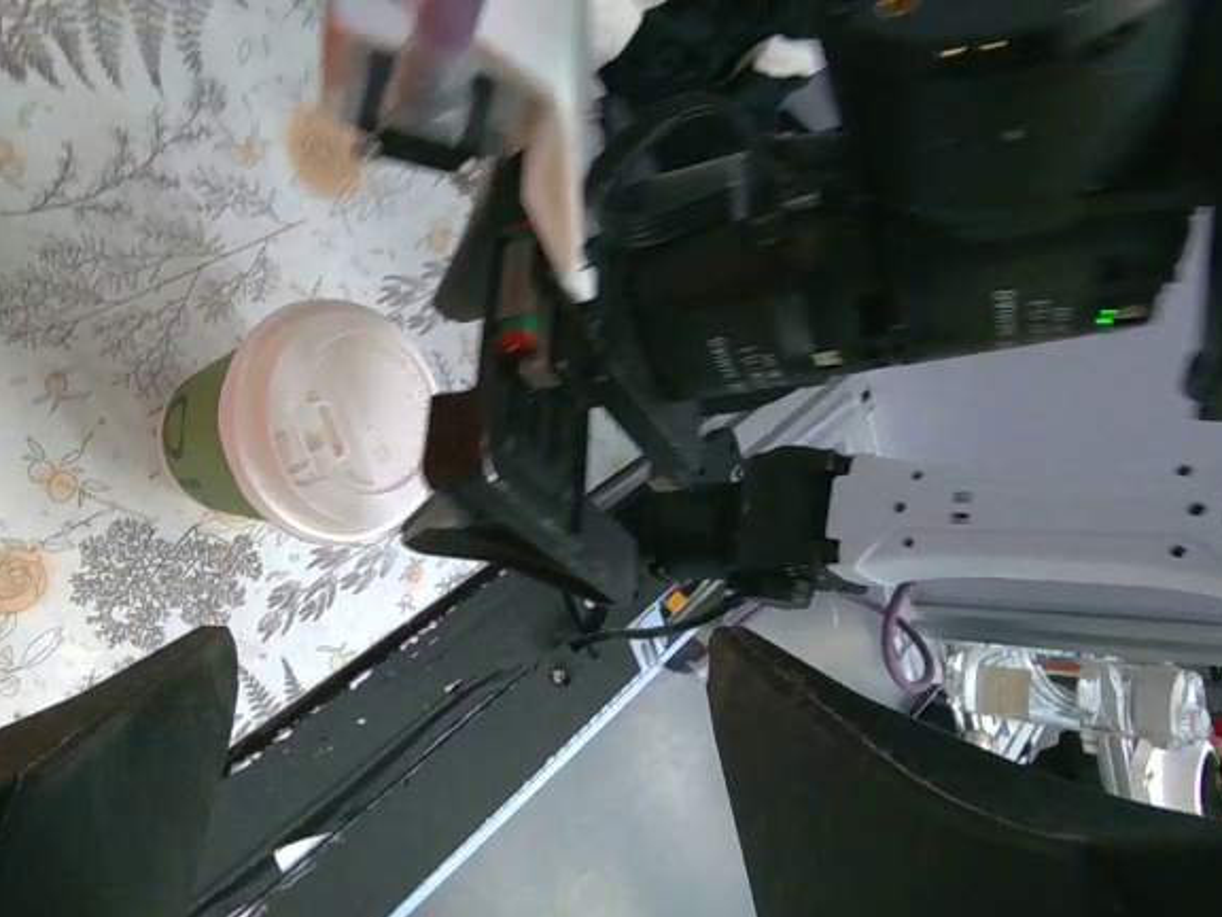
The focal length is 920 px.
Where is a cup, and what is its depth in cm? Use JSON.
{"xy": [295, 423], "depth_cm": 31.4}
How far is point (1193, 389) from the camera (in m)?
0.176
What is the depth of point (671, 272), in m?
0.207
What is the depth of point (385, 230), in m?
0.481
